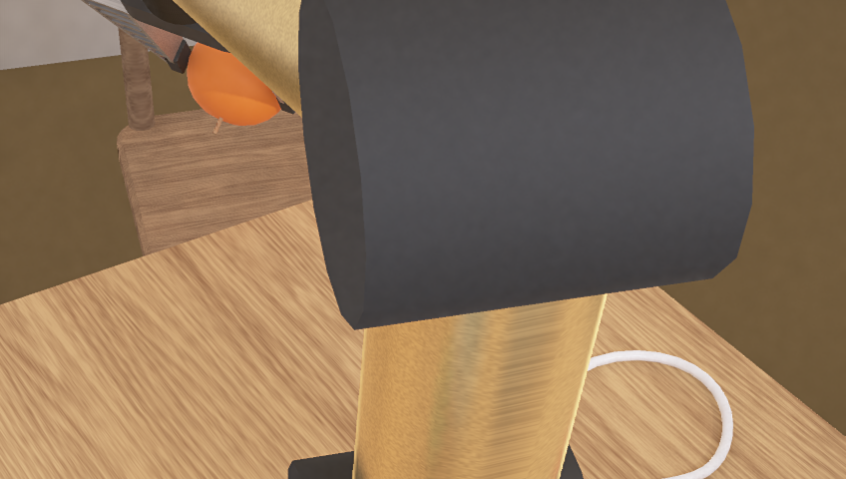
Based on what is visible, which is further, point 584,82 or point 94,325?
point 94,325

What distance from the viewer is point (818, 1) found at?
10.222 ft

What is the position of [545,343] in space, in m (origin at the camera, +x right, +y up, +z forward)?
(0.031, -0.026, 0.444)

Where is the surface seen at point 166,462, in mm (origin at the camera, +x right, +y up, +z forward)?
(-129, -112, 888)

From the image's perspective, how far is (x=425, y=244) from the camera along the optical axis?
0.39 m

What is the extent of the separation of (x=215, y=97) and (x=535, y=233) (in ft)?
2.13

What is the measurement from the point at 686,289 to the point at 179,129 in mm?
843

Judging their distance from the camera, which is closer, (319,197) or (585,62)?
(585,62)

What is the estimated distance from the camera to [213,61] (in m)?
1.01

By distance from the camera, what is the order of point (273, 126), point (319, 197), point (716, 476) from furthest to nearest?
point (273, 126)
point (716, 476)
point (319, 197)

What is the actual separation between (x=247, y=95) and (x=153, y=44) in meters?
0.06

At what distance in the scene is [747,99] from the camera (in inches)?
15.47

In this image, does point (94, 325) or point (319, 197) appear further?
point (94, 325)

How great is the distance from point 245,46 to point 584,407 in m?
0.45

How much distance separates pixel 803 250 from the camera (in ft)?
8.17

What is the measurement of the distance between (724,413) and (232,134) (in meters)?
1.04

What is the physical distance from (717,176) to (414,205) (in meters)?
0.07

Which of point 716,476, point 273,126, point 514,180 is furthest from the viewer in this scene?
point 273,126

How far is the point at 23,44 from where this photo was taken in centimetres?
289.3

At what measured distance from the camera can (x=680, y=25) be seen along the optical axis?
39.4cm

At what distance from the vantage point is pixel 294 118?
6.207 ft

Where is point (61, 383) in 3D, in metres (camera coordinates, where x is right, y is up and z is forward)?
(-0.192, -0.077, 0.938)

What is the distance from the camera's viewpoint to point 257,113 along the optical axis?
1028mm
